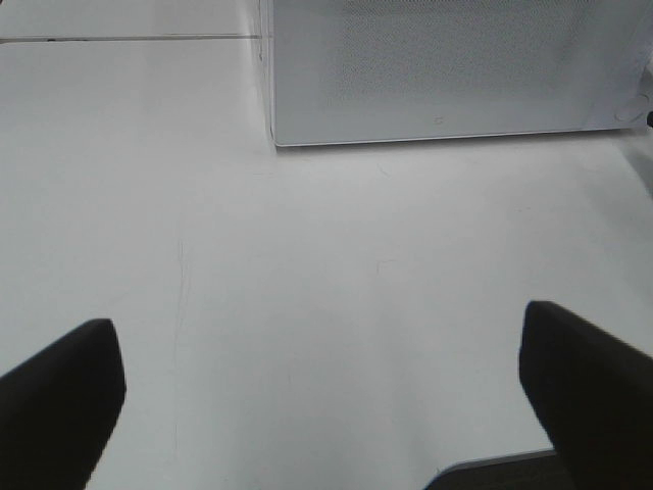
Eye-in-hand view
Check the wrist cam and decide if the hand goes up or down to aim at the microwave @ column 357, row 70. -> up
How far sideways must you move the gripper to be aligned with the microwave (m)? Just the number. Use signs: + is right. -> 0.036
please estimate depth for the microwave
I need it in m. Just the number. -> 0.470
